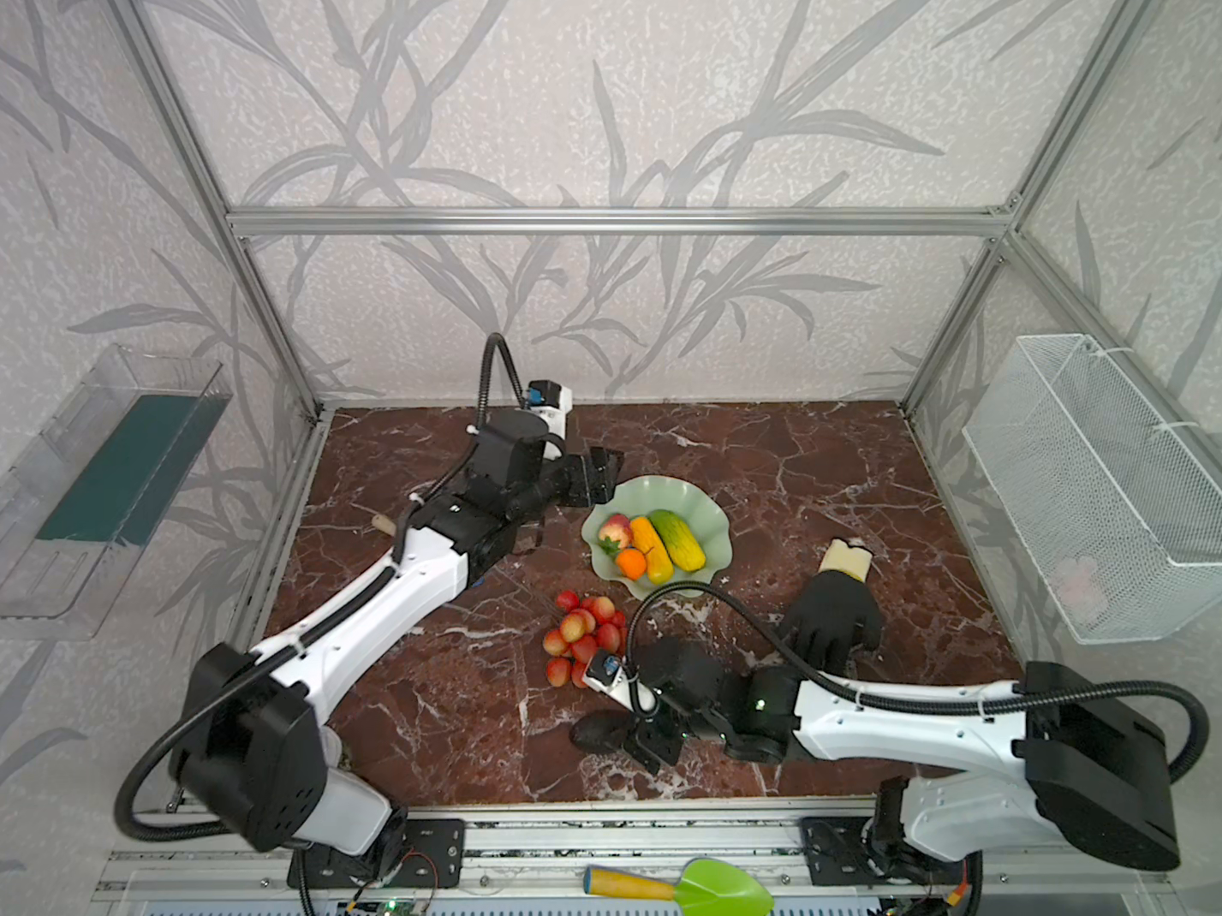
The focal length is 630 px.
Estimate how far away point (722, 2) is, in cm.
76.8
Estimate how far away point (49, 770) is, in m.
0.672
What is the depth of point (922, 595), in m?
0.983
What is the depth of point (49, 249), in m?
0.671
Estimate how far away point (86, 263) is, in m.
0.721
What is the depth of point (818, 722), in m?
0.551
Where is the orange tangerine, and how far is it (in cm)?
(630, 562), 97.5 cm
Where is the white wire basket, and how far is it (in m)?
(1157, 556), 0.610 m
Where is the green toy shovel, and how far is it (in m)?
(715, 897), 0.725 m
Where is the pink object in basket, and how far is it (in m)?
(1080, 588), 0.748 m
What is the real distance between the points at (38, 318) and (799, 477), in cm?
108.3
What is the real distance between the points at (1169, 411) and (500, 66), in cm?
90.7
